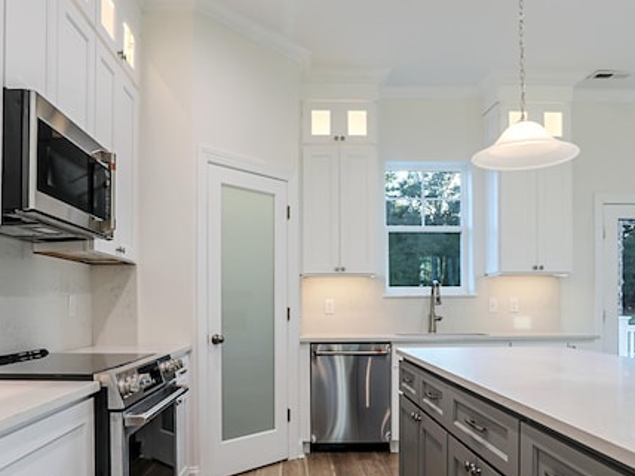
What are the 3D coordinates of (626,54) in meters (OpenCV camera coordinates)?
(2.43, -1.44, 4.16)

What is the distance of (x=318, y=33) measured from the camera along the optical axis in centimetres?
380

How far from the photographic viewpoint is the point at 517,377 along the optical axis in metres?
1.84

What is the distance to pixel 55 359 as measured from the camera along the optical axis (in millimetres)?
2253

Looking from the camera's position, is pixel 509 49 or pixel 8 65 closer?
pixel 8 65

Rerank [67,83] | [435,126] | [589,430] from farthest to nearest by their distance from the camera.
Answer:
[435,126] > [67,83] > [589,430]

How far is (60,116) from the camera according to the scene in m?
1.89

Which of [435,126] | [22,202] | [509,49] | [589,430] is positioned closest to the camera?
[589,430]

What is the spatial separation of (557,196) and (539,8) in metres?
1.67

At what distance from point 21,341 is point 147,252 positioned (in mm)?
1020

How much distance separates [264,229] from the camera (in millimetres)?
3648

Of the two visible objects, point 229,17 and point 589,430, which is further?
point 229,17

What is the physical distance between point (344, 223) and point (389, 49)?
139cm

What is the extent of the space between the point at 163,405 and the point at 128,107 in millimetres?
1797

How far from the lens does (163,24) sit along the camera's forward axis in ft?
11.0

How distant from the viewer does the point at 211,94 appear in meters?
3.40

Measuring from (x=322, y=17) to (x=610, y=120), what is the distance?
10.1 ft

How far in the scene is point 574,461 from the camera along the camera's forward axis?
1163 millimetres

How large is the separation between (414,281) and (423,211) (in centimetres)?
67

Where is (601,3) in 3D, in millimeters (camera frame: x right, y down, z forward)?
(1836, -1509, 3443)

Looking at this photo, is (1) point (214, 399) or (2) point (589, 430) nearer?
(2) point (589, 430)

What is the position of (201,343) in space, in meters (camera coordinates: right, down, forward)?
(-0.73, 0.66, 3.18)

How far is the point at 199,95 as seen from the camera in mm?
3333
